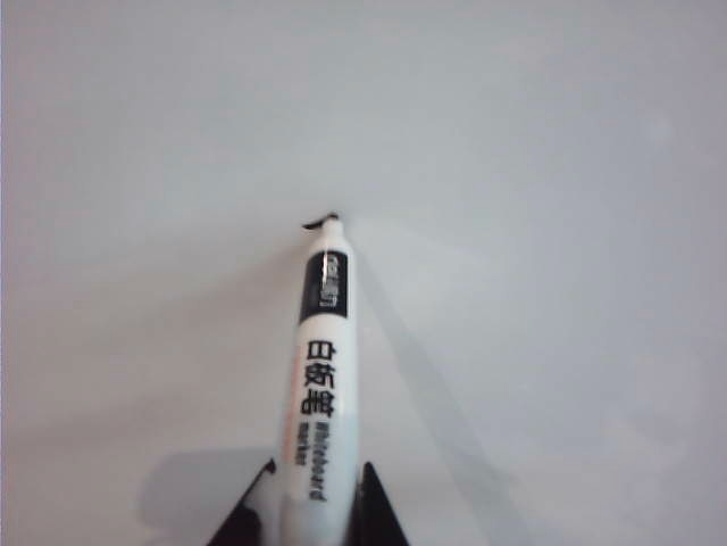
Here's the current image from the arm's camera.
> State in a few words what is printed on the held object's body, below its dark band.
Chinese characters and "Whiteboard marker"
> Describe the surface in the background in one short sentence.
It is a plain, smooth, pale grey-white surface.
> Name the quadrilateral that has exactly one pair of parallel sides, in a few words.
A trapezoid (or trapezium)
> From this vantage point, how far off is pixel (328, 315)?
About 13.7 centimetres.
> What is the distance between the camera and pixel (540, 528)?
About 16.8 centimetres.
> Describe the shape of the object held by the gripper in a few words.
Long cylinder with a narrowed tip
